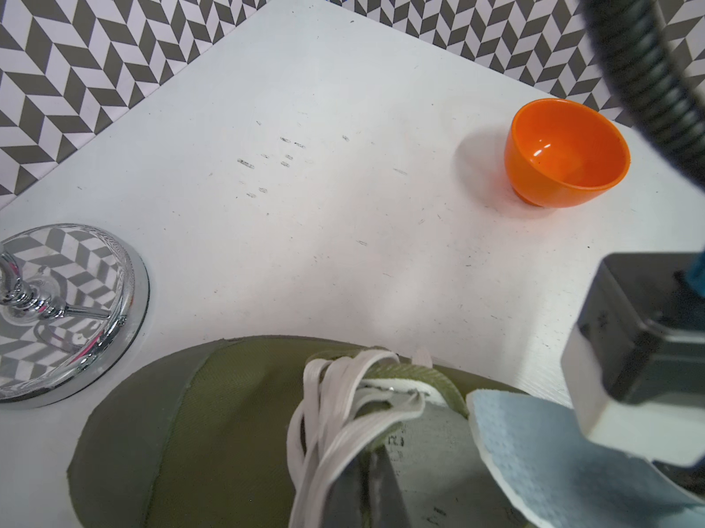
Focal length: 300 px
<question>Depth difference? the surface at (568,246) vs. the surface at (14,366). (Unit: meters)</question>
<answer>Estimated 0.098 metres.</answer>
<question>camera to the surface at (20,302) longer than camera to the surface at (36,23)? True or false?</question>
<answer>False.</answer>
<question>How far back from the lens is the surface at (398,197) in meters?</question>
<answer>Approximately 0.320 metres.</answer>
<question>How far do you reckon the surface at (20,302) is from the surface at (14,366) in meters?</question>
<answer>Close to 0.046 metres.</answer>
<question>The surface at (310,295) is how far from the camera in meters?</question>
<answer>Roughly 0.266 metres.</answer>
<question>Let me know the depth of the surface at (262,177). (Unit: meters)</question>
<answer>Its depth is about 0.323 metres.</answer>
